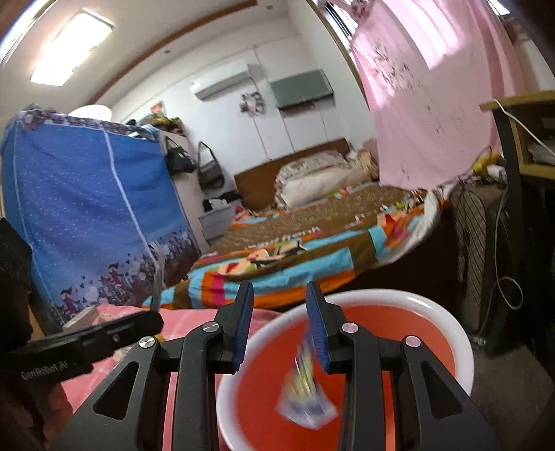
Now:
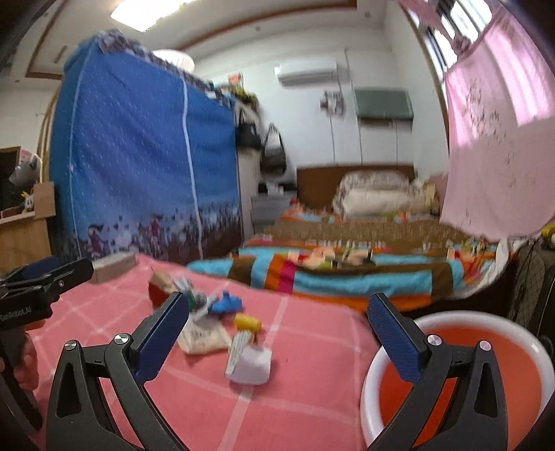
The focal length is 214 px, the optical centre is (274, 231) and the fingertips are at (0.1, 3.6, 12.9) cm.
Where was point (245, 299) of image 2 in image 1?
[165, 321]
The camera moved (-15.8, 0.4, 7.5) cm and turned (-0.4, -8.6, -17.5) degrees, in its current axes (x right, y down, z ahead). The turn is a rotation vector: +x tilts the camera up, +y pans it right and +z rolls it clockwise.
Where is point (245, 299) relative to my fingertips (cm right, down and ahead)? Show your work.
Match in image 1: (165, 321)
Lens distortion: too large to triangulate
Depth by eye ≈ 28.9 cm
Right of the camera ≈ -4.2 cm
Down from the camera ≈ 9.5 cm
From the fingertips = (right, down, depth) - fingertips = (-4.2, 9.5, 28.9) - (0.1, 3.6, 12.9) = (-4.3, 5.9, 16.0) cm
Would the fingertips close on that exact spot? no
